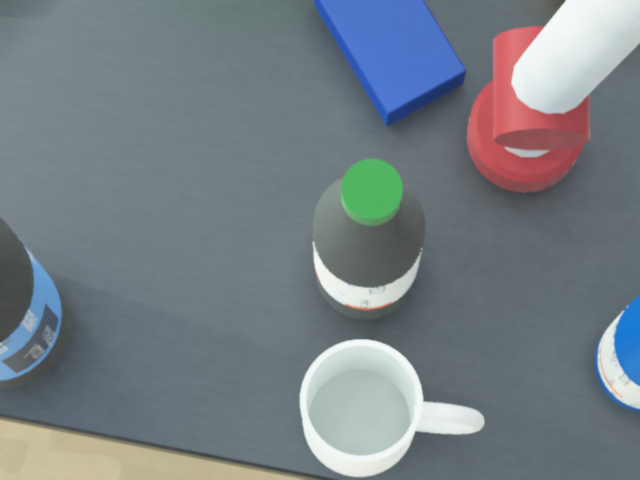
Of the pair the bottle at <367, 240> and pixel <63, 193>, the one farther out is pixel <63, 193>.
From the mug at <370, 408> to pixel <322, 386> it is 3 cm.
The z-distance from the camera to the mug at <370, 408> is 123 cm.
In camera coordinates, pixel <363, 39> has a depth of 124 cm.
A string stretched from the bottle at <367, 240> to pixel <181, 84> would measure 25 cm.
In camera coordinates, pixel <457, 415> has a depth of 114 cm.
The distance separating pixel <63, 193> and pixel <591, 455> is roughly 35 cm.
